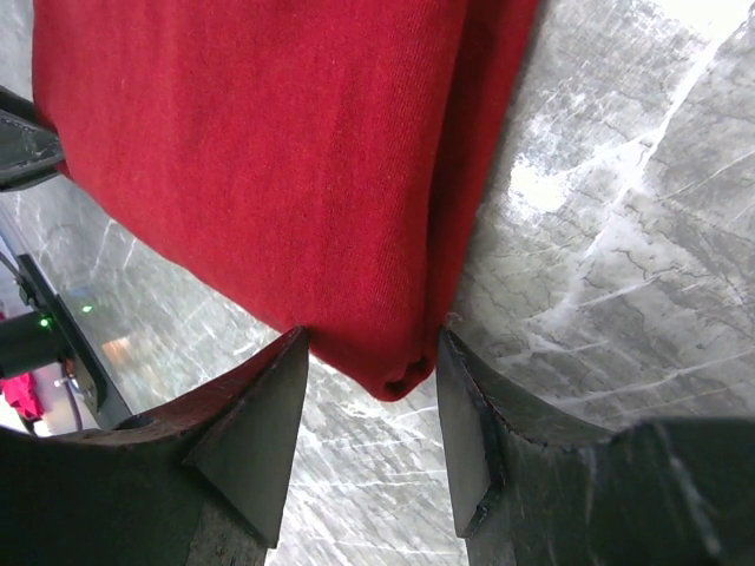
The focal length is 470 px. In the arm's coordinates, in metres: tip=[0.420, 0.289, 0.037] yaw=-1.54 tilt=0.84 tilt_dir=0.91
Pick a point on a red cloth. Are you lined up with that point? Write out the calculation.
Red cloth: pixel (295, 147)
Where the gripper would land, going straight down: (369, 338)
Gap right in the image ≈ -0.021 m
Gap up in the image ≈ 0.059 m
Image right, in the arm's axes = (cos(yaw), sin(yaw)) = (cos(-1.54), sin(-1.54)) = (0.031, -1.000)
Image up, in the arm's axes = (-sin(yaw), cos(yaw)) = (1.000, 0.031)
Move = gap right × image right + gap up × image up = -0.021 × (0.031, -1.000) + 0.059 × (1.000, 0.031) = (0.058, 0.023) m
New position = tip + move = (0.420, 0.289) + (0.058, 0.023) = (0.478, 0.312) m
Length of the move = √(0.058² + 0.023²) = 0.062 m
Lined up (within 0.02 m)? 0.062 ≥ 0.02, so no
